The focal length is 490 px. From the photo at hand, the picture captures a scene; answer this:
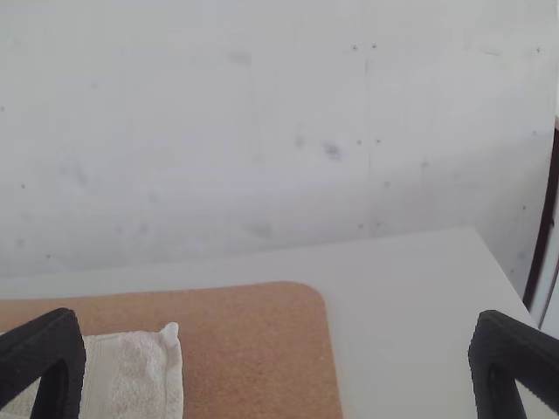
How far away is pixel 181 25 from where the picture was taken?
0.651m

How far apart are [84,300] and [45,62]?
42.8 centimetres

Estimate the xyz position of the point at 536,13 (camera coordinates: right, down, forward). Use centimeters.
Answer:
(44.7, -37.0, 66.6)

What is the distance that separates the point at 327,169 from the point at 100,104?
15.49 inches

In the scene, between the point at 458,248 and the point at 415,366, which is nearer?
the point at 415,366

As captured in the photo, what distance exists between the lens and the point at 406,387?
33.8 cm

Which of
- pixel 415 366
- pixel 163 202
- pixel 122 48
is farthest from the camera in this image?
pixel 163 202

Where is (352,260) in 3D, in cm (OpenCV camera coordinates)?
(6.8, 4.1, 49.1)

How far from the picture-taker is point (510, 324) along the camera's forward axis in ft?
0.274

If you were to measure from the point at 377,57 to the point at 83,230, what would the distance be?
1.945 ft

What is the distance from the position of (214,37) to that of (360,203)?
37.9 cm

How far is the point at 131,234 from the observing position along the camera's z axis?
0.829m

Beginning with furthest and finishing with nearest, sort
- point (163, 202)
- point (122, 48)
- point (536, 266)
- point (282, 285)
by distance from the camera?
point (536, 266), point (163, 202), point (122, 48), point (282, 285)

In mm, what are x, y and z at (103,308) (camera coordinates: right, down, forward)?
(-181, 88, 439)

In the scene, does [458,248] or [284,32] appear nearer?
[458,248]

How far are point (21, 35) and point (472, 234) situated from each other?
28.54 inches

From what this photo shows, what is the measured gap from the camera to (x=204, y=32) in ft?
2.167

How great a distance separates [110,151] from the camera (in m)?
0.743

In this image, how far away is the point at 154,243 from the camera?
0.844 m

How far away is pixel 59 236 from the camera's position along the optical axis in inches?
32.11

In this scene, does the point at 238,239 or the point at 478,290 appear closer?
the point at 478,290

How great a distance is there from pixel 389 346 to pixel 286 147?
0.458 metres

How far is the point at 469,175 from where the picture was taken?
82.4 cm
